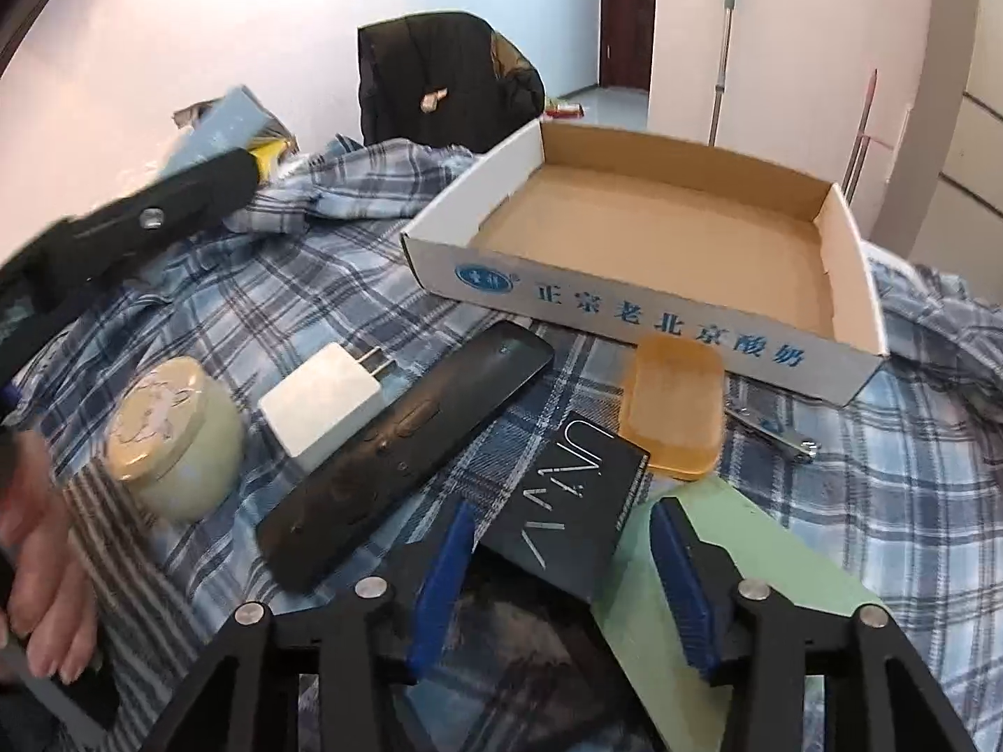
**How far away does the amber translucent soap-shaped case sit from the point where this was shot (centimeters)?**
~15.9 cm

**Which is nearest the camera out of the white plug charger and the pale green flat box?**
the pale green flat box

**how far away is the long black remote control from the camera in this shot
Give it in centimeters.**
~15.4 cm

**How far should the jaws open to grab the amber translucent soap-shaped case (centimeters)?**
~4.1 cm

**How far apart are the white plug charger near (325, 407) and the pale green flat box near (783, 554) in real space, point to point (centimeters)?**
~18.2 cm

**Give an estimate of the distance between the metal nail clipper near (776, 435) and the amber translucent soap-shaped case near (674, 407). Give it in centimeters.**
~5.3 cm

